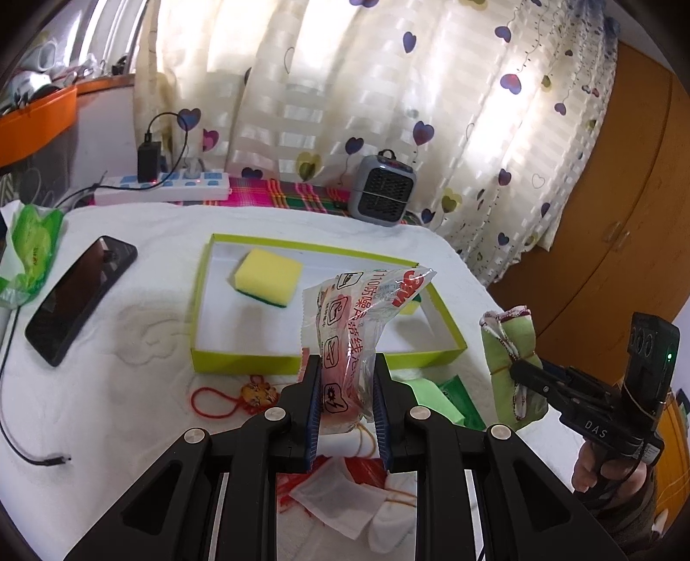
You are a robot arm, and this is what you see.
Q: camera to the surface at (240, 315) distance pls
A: ~9.4 inches
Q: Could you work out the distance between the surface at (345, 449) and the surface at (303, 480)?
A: ~1.6 inches
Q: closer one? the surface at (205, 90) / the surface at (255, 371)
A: The surface at (255, 371)
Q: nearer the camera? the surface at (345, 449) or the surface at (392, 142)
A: The surface at (345, 449)
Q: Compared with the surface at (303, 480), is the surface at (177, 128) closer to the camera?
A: No
